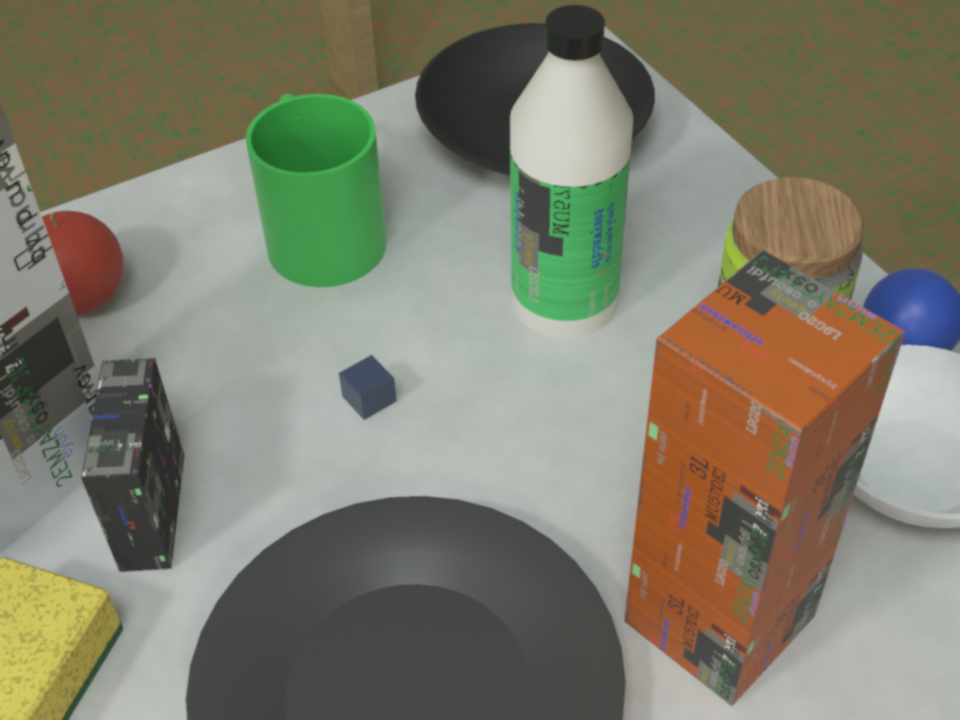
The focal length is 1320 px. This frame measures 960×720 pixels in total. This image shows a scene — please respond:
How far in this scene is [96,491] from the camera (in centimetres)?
63.5

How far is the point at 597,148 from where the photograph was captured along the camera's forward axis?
2.261ft

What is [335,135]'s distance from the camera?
0.828 m

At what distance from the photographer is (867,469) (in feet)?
2.352

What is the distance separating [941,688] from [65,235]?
1.763 ft

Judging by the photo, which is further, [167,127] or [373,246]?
[167,127]

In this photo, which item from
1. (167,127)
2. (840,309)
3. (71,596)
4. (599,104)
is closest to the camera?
(840,309)

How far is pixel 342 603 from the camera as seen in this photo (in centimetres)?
66.8

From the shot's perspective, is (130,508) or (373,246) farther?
(373,246)

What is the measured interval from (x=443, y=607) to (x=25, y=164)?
6.128 ft

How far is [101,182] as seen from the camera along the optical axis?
2.265 metres

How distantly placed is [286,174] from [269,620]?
0.258m

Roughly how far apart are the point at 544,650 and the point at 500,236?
0.305 metres

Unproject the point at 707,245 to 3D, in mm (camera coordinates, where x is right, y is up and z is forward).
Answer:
(145, 73, 843)

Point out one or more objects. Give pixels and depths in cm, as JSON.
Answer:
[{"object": "bottle", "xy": [569, 182], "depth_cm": 70.2}, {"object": "ball", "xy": [918, 307], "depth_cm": 73.1}]

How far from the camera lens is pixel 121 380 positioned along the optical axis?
0.667 metres

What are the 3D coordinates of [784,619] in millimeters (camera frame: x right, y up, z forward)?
(141, -120, 614)

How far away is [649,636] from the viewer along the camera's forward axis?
2.133ft
